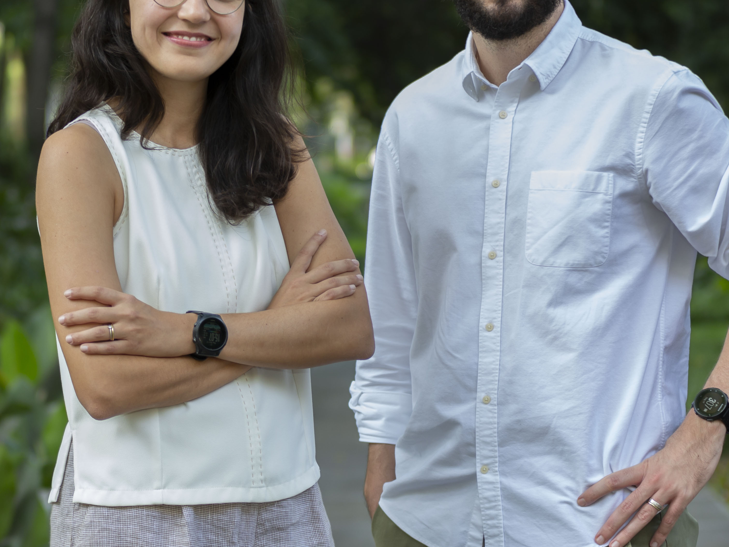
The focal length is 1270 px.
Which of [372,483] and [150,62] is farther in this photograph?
[372,483]

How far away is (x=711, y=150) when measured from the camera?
1997 mm

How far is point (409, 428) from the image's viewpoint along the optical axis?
2.23m

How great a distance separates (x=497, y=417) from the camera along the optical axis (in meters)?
2.09

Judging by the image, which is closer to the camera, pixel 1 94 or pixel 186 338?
pixel 186 338

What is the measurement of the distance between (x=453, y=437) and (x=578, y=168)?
497 millimetres

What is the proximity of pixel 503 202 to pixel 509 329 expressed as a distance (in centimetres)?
21

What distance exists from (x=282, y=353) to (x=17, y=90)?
86.6ft

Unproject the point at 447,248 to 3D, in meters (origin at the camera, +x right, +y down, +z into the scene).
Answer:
(0.14, -0.04, 2.19)

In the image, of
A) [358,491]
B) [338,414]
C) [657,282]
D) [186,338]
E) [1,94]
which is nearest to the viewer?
[186,338]

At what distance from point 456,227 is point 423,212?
0.09m

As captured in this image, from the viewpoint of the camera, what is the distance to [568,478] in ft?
6.60

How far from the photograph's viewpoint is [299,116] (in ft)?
8.59

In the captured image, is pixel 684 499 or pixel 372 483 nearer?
pixel 684 499

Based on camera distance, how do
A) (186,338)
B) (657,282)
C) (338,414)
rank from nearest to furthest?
(186,338) → (657,282) → (338,414)

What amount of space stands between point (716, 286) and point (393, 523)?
874cm

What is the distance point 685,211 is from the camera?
6.57ft

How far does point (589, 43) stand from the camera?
2152 mm

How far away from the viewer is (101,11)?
1.89 metres

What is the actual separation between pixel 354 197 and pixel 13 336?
17.7 meters

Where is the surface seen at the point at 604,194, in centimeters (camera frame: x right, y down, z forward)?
(38, -13, 203)

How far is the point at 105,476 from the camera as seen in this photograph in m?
1.76

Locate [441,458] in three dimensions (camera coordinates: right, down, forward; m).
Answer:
(0.13, 0.31, 2.17)
